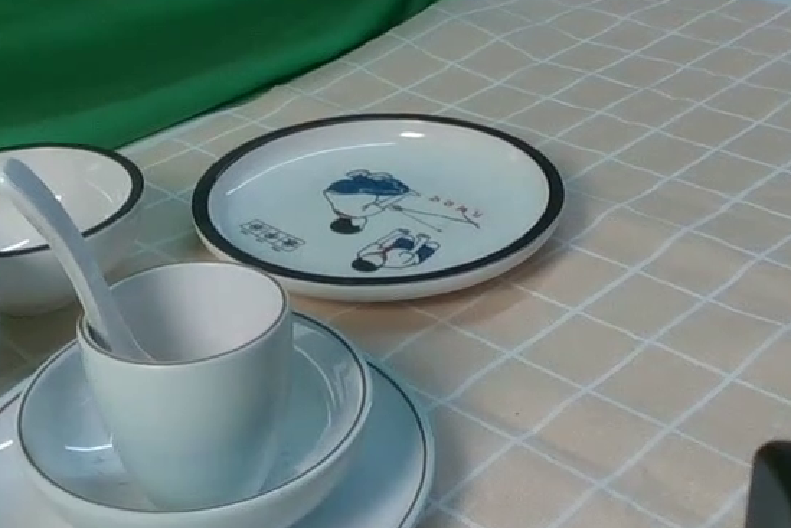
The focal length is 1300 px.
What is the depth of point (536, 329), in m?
0.587
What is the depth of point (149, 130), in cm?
79.3
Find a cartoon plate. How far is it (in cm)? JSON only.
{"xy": [382, 204], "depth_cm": 68.7}
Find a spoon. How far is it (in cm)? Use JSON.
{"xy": [16, 182], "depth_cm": 42.3}
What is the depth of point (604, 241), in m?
0.656
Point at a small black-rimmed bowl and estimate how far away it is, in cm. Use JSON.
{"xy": [94, 175], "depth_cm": 63.3}
